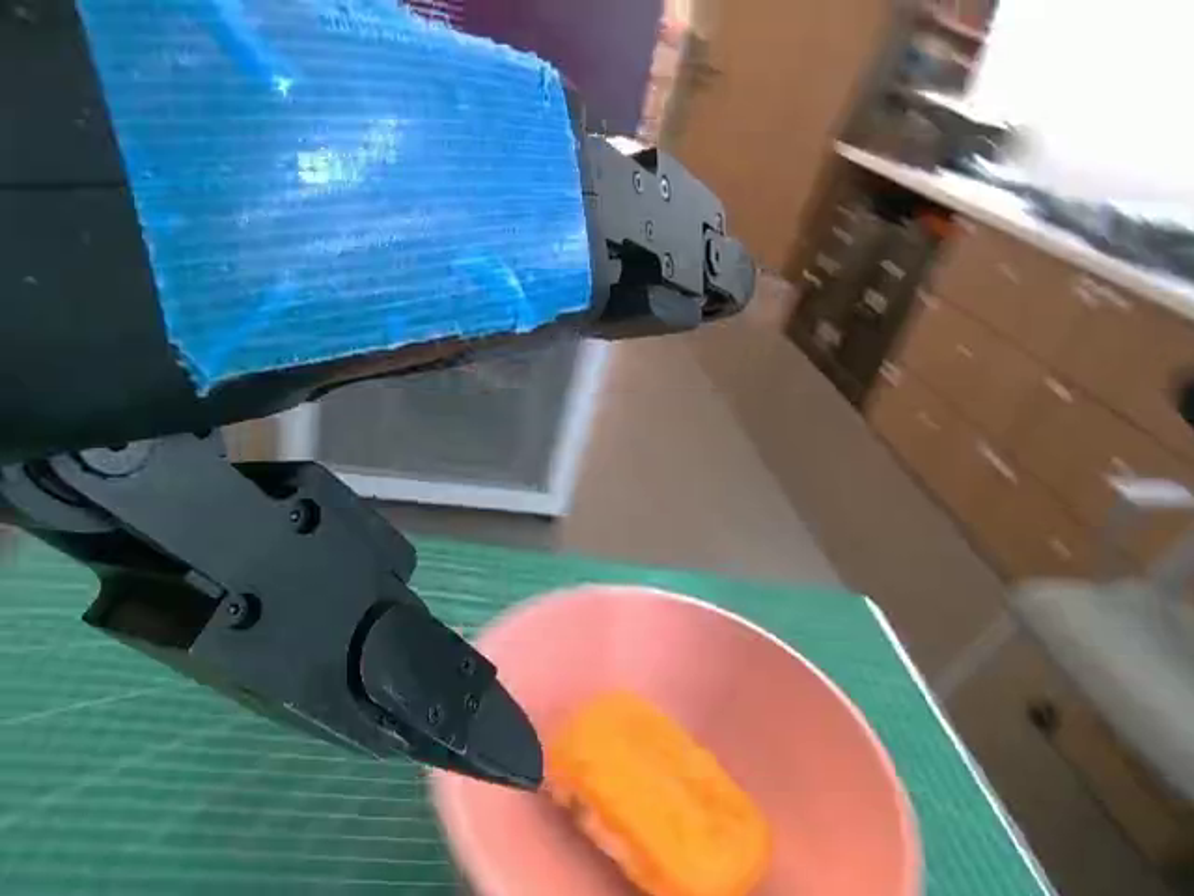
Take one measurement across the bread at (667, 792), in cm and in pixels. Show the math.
Real size ≈ 6.5 cm
Edge pixels: (606, 854), (709, 751)
Size in pixels = √((709 - 606)² + (854 - 751)²) = 146 px
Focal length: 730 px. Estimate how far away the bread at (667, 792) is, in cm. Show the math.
Depth = focal length · real size / size in pixels = 730 · 6.5 / 146 = 32.5 cm
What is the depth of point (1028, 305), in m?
2.235
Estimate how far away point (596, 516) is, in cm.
189.6
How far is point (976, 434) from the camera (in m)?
2.349
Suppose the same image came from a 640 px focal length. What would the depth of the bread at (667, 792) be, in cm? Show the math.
Depth = focal length · real size / size in pixels = 640 · 6.5 / 146 = 28.5 cm
